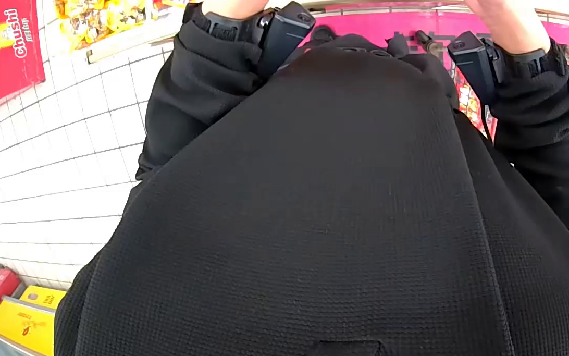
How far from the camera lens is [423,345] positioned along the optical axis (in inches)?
4.49

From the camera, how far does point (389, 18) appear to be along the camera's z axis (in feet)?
3.836

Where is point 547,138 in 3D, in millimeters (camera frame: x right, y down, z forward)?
(223, -36, 206)

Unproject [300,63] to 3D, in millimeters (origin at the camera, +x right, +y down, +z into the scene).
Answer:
(13, -114, 306)

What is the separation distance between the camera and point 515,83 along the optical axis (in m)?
0.212

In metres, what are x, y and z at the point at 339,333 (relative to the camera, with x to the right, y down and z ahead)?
(0.023, 0.070, 0.131)

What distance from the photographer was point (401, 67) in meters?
0.297

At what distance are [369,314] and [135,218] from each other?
0.139m

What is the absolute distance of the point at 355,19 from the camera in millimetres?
1171

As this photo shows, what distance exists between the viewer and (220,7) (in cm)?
21.3

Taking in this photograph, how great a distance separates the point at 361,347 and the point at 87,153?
6.566 ft

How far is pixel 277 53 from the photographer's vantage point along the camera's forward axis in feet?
0.843

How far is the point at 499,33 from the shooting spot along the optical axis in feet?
0.642

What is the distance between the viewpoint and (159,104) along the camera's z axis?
0.879 feet
